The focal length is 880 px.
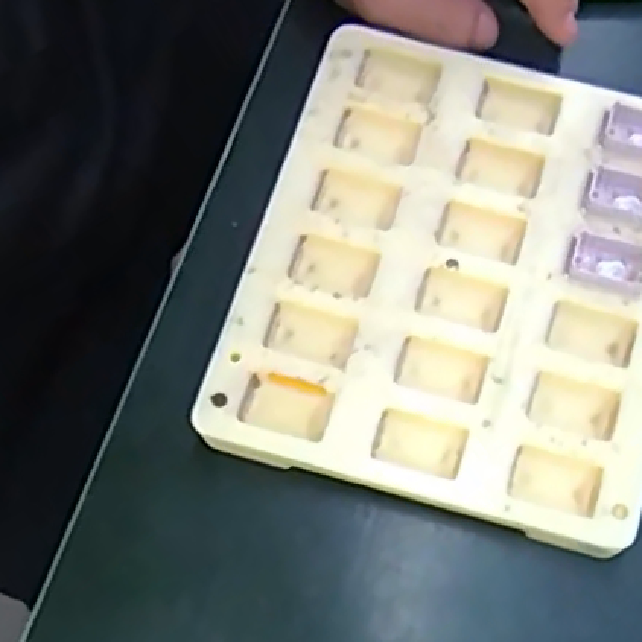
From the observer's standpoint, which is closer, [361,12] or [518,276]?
[518,276]

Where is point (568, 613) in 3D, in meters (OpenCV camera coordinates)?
(0.100, 0.119, 0.336)

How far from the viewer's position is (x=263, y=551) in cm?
35.1

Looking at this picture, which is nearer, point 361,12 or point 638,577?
point 638,577

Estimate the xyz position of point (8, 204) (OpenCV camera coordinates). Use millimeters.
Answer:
(-147, -53, 450)

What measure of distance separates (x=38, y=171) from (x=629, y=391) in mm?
305

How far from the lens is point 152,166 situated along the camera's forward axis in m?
0.537

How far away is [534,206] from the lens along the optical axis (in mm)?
374

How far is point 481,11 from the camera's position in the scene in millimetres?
405

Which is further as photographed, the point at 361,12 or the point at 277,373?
the point at 361,12

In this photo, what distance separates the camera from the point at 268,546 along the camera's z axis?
351 millimetres

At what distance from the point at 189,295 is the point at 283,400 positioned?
7.1 centimetres

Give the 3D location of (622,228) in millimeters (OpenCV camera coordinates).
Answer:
(127, -39, 366)

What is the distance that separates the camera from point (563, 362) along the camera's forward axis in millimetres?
348

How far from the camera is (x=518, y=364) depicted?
0.349m

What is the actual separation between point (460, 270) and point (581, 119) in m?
0.091

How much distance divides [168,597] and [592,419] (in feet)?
0.608

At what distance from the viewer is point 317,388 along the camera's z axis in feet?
1.157

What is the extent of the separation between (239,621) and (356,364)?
0.370 ft

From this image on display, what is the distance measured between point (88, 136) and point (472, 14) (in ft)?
0.701

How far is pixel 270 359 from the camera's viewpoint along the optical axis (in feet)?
1.174
